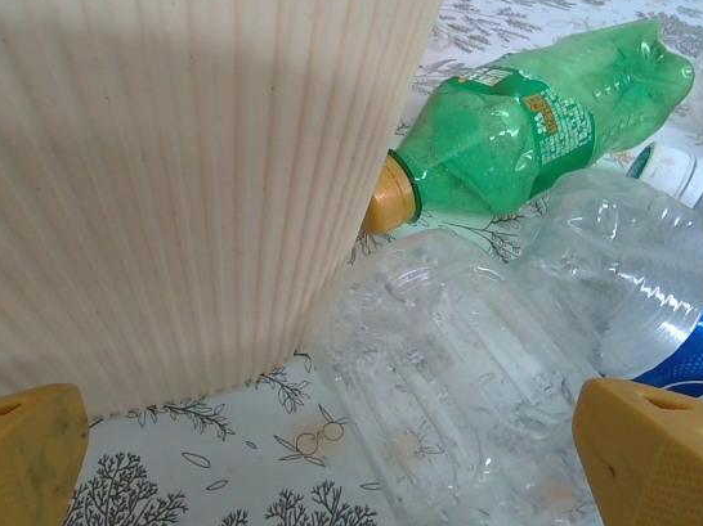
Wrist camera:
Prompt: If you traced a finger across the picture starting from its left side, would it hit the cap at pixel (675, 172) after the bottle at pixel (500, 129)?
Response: yes

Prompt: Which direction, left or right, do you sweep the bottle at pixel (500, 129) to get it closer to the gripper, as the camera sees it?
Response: left

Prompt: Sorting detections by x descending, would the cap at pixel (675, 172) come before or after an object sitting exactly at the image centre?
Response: before

